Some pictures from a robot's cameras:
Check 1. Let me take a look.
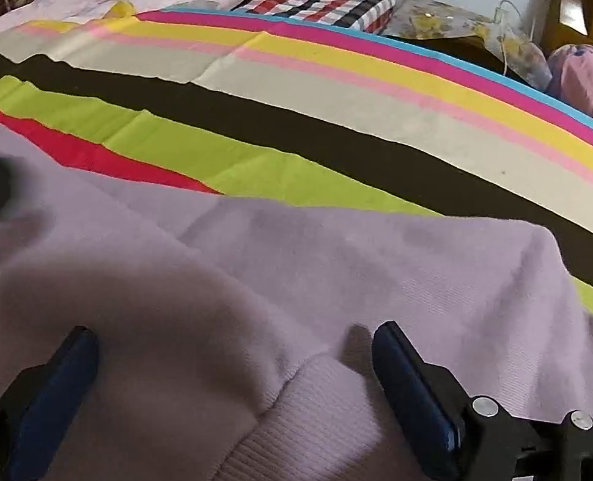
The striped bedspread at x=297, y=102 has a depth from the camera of 0.250 m.
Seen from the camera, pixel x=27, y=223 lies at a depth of 0.118 m.
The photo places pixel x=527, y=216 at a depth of 0.192 m.
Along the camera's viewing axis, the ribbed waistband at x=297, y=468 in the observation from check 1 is 0.080 m out.
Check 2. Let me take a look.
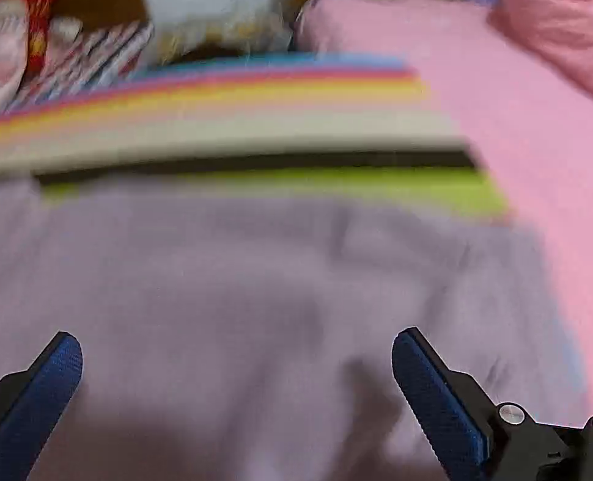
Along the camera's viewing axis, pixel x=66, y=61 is 1.099 m out.
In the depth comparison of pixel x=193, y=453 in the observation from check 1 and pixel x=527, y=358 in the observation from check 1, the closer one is pixel x=193, y=453 in the observation from check 1.
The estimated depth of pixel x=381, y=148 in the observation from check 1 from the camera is 0.220 m.
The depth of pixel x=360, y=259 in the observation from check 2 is 0.192 m.
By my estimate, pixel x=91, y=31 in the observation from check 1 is 0.340 m from the camera.
